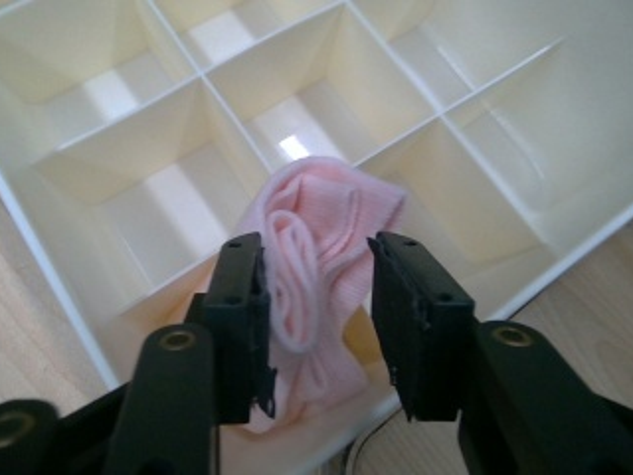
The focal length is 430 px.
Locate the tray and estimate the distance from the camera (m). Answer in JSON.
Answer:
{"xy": [12, 198], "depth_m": 0.099}

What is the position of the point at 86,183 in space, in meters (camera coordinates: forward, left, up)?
(0.156, 0.087, 0.021)

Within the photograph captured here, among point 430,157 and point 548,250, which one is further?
point 430,157

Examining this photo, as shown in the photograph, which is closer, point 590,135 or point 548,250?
point 548,250

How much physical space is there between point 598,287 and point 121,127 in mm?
208

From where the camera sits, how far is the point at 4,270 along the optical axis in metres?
0.17

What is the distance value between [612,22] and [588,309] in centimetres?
11.4

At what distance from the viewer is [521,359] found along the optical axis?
64 millimetres

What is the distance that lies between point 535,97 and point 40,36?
203 mm

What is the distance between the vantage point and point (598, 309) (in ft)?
0.65

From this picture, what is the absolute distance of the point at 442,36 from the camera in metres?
0.21

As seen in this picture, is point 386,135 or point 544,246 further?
point 386,135

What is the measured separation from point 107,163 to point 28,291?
2.53 inches

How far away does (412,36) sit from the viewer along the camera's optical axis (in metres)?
0.22

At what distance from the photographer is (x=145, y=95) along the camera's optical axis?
0.19 meters

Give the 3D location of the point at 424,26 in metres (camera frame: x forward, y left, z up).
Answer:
(0.215, -0.053, 0.104)

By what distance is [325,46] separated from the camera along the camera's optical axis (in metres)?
0.18

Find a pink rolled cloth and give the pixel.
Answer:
(313, 228)

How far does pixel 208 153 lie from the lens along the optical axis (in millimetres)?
188
